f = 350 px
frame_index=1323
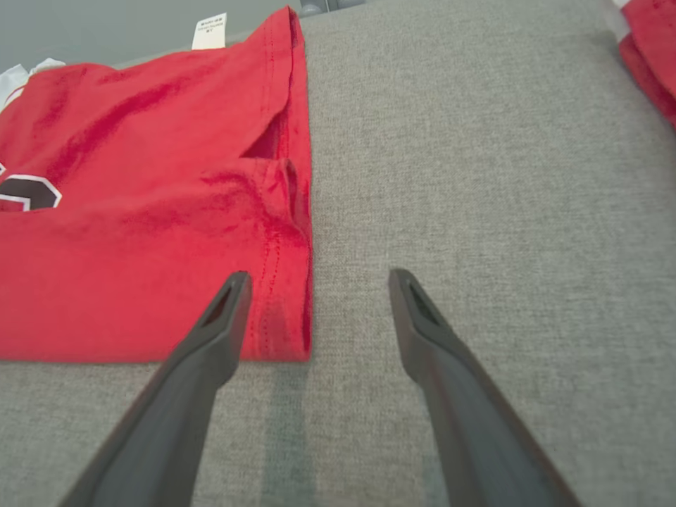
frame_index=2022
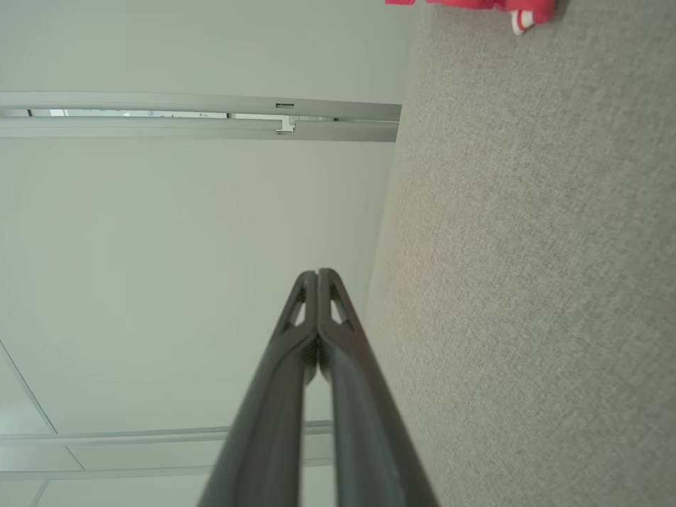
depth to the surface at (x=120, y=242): 0.736 m
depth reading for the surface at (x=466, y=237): 0.237 m
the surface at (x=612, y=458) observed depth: 0.144 m
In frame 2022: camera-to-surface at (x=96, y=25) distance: 0.536 m
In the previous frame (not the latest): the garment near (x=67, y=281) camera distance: 0.152 m
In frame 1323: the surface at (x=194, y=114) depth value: 0.202 m
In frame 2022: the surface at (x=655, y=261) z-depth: 0.127 m
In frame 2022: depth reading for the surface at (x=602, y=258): 0.147 m
